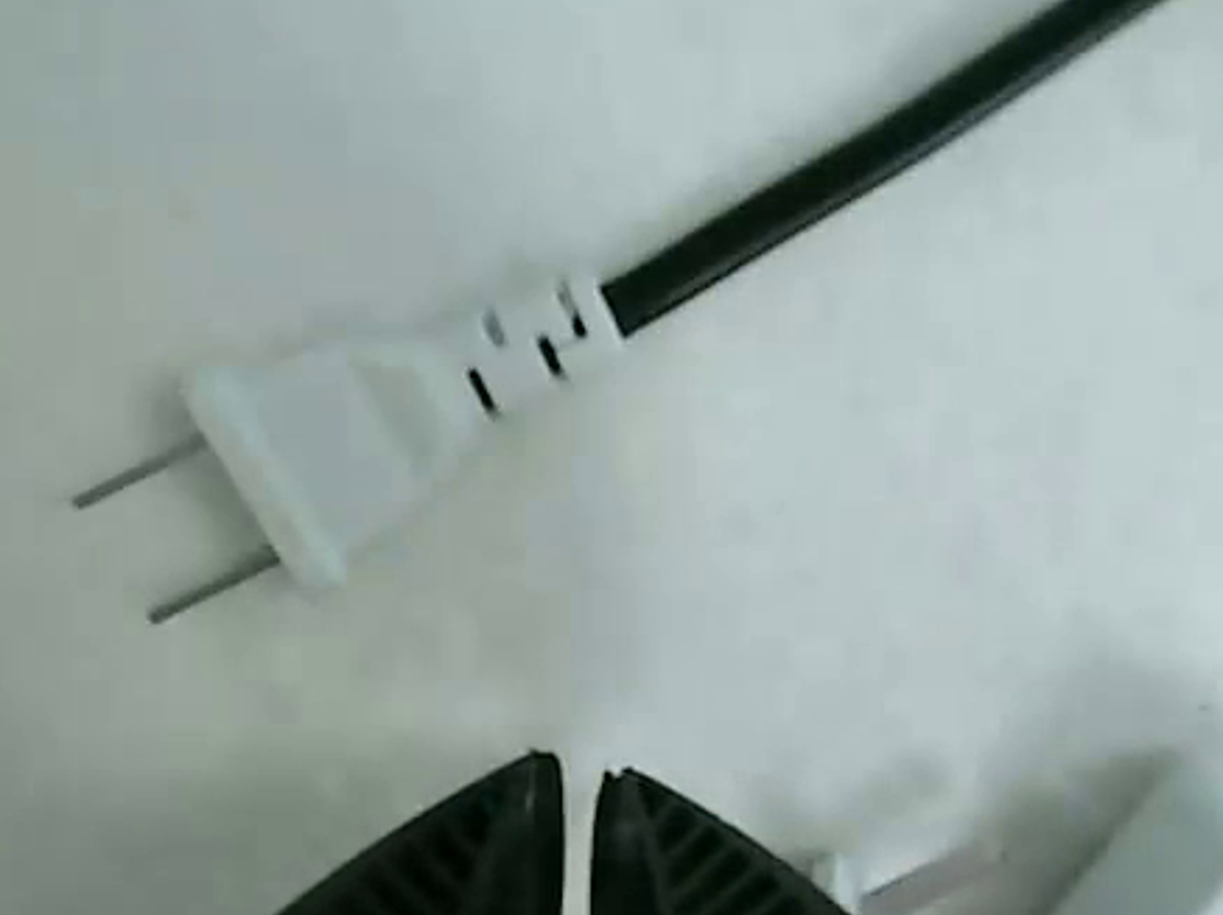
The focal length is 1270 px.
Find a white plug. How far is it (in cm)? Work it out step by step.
Location: (340, 437)
Opposite edges: (242, 494), (590, 280)
Span in the image = √((590 − 242)² + (494 − 280)²) = 409 px
Physical span ≈ 4.4 cm
Distance from the camera = focal length × physical span ÷ span in the image = 1270 × 4.4 ÷ 409 = 13.7 cm
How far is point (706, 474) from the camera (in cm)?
13.2
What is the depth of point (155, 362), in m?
0.134
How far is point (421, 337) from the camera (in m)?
0.131
